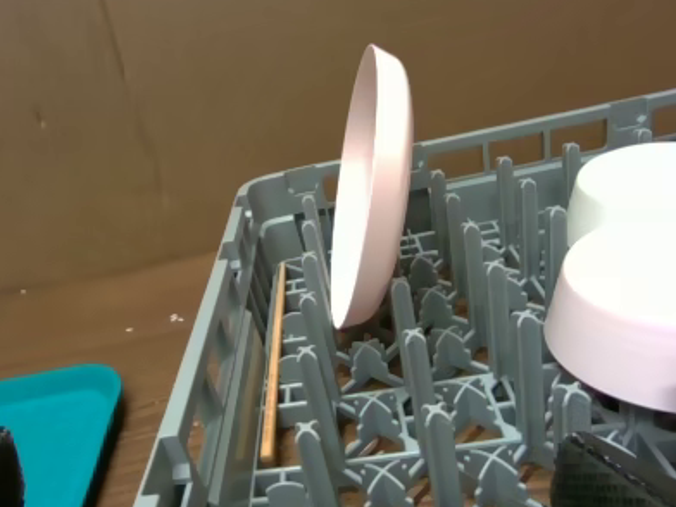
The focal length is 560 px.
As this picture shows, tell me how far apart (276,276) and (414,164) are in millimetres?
159

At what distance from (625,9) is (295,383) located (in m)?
0.483

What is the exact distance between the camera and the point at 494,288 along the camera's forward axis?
31.5cm

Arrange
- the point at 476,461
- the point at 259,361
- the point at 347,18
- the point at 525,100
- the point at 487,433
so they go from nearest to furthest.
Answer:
the point at 476,461, the point at 487,433, the point at 259,361, the point at 347,18, the point at 525,100

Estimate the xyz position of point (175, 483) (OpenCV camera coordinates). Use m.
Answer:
(-0.068, 0.096, 0.226)

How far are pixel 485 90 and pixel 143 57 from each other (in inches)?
13.58

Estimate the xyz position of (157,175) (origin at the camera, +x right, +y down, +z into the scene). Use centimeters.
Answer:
(-19.6, -8.5, 59.1)

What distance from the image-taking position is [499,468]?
0.872 ft

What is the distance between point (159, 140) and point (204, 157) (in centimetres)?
5.0

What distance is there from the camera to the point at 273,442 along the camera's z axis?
322 mm

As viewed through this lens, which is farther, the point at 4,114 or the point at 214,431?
the point at 4,114

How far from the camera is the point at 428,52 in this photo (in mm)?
563

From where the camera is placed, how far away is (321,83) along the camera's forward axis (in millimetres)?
565

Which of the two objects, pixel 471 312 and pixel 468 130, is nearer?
pixel 471 312

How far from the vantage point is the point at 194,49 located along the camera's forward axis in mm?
538

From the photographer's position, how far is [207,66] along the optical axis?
21.54 inches

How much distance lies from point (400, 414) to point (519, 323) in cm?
10.0

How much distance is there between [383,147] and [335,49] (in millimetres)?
302

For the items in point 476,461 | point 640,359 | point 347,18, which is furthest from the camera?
point 347,18

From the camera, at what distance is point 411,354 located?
26.9 cm

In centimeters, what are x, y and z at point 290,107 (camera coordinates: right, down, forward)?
(-5.0, -14.9, 57.2)

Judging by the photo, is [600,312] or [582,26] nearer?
[600,312]

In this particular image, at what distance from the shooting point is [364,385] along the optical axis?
375 millimetres
